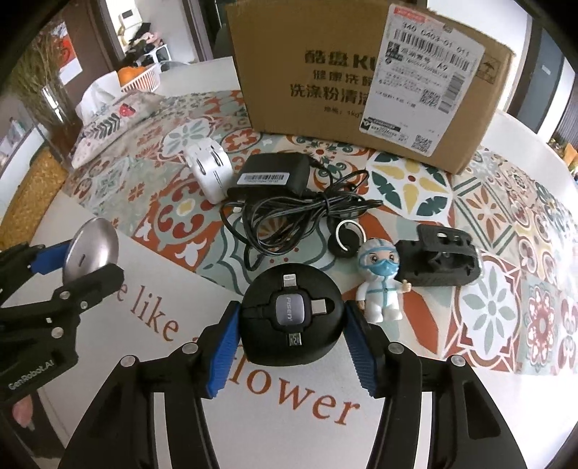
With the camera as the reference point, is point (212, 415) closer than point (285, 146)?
Yes

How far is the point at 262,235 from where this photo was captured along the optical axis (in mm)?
165

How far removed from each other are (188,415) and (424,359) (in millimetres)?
85

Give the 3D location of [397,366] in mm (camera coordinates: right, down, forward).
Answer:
(37, 42, 65)

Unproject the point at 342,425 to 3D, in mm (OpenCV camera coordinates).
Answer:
(30, 107, 101)

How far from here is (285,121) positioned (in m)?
0.193

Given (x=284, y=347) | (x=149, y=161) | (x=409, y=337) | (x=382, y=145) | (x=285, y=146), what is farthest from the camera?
(x=149, y=161)

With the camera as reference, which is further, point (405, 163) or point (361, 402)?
point (405, 163)

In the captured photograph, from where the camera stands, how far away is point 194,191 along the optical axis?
19.4cm

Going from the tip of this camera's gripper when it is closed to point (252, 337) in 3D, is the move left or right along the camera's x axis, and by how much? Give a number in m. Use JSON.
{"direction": "left", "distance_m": 0.020}

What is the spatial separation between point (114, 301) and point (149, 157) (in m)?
0.197

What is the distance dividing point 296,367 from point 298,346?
3.6cm

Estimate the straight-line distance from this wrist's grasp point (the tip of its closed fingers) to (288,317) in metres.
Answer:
0.030

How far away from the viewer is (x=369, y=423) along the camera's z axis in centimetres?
9.9

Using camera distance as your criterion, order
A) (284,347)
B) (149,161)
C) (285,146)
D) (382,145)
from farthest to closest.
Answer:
(149,161) > (285,146) > (382,145) > (284,347)

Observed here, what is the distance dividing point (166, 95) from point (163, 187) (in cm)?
37.2

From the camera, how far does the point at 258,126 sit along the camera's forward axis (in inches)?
8.29

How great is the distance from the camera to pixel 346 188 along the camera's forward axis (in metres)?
0.167

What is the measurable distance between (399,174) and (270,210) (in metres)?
0.130

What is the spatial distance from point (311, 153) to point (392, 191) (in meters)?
0.085

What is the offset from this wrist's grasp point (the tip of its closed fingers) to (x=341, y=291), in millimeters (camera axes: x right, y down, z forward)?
(31, -9, 11)

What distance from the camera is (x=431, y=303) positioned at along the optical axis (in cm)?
12.9

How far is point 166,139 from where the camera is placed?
25.3 cm

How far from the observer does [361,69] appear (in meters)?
0.121

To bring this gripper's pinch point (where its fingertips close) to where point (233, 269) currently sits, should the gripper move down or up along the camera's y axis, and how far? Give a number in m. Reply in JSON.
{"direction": "up", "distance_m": 0.021}

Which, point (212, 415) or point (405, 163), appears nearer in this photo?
point (212, 415)

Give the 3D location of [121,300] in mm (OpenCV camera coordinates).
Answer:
(-150, 46, 149)
